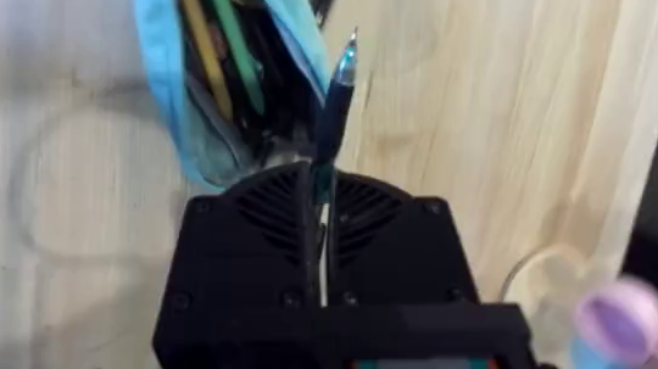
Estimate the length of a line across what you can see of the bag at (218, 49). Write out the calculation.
Physical size ≈ 9.6 cm
Edge pixels: (143, 65), (318, 30)
Apparent size = √((318 − 143)² + (65 − 30)²) = 178 px
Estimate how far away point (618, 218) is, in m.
0.45
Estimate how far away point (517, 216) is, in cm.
41.8
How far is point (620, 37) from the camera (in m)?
0.41
